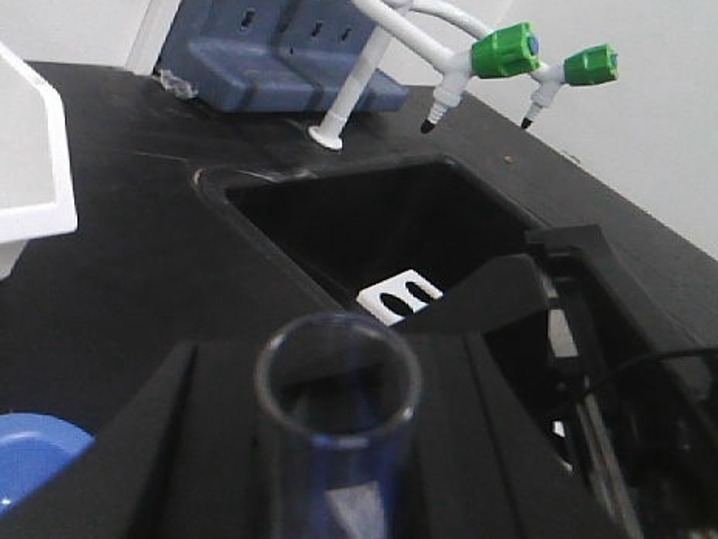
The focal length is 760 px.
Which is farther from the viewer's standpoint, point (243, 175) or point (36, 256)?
point (243, 175)

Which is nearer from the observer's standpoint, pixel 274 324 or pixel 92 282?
pixel 92 282

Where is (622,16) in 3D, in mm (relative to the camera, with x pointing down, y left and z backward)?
(-440, -458, -1312)

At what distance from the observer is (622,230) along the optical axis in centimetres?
122.2

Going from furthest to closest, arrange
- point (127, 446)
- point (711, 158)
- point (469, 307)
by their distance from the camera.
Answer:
point (711, 158) → point (469, 307) → point (127, 446)

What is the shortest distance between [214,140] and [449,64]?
0.247m

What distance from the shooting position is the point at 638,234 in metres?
1.238

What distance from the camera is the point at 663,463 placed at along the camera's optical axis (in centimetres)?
15.1

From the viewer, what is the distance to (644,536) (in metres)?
0.160

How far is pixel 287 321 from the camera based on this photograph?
0.585 meters

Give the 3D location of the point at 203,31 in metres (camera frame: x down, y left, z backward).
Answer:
(-0.255, 0.167, -0.794)

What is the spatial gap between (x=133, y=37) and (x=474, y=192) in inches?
19.89

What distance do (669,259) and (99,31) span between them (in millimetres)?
904

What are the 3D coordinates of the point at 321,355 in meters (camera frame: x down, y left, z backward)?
(0.011, 0.005, -0.097)

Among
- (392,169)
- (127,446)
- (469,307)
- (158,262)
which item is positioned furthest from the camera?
(392,169)

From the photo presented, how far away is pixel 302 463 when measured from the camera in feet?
0.279

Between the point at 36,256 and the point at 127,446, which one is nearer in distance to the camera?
the point at 127,446

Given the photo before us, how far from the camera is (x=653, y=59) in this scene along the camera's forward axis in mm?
1305

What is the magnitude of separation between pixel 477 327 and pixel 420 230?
81.7 centimetres

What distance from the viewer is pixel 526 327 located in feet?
0.548

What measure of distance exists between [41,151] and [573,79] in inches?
23.59

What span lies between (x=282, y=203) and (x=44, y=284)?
291 millimetres

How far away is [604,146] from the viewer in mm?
1379
